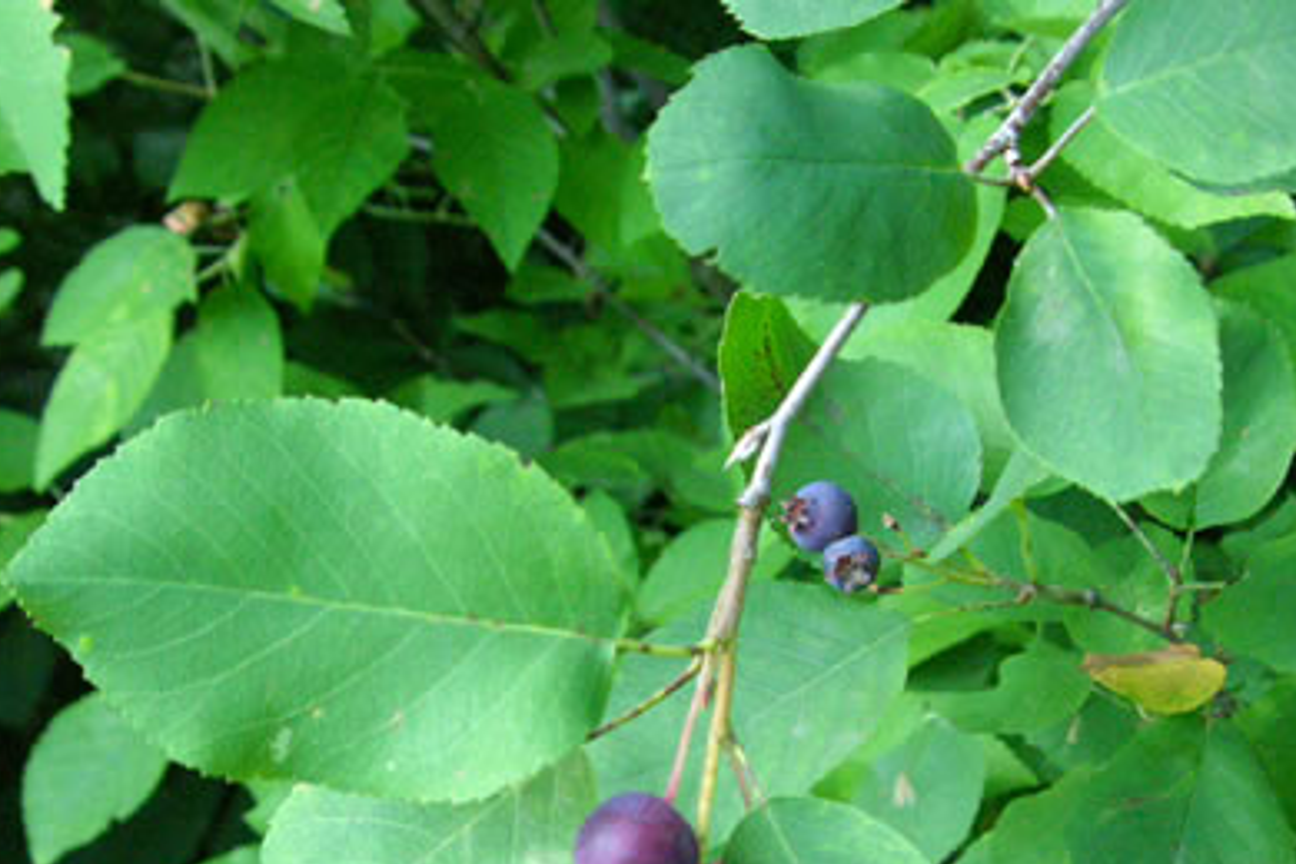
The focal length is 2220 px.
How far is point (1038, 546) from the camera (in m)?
0.254
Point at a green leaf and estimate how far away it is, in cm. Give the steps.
Location: (333, 599)
Endpoints: (28, 546), (606, 646)
Span in the image = √((606 - 28)² + (646 - 546)²) = 587 px
True span ≈ 4.8 cm
Distance from the camera = focal length · true span / span in the image = 2220 · 4.8 / 587 = 18.2 cm
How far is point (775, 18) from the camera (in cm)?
19.4
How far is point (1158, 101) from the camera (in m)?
0.197
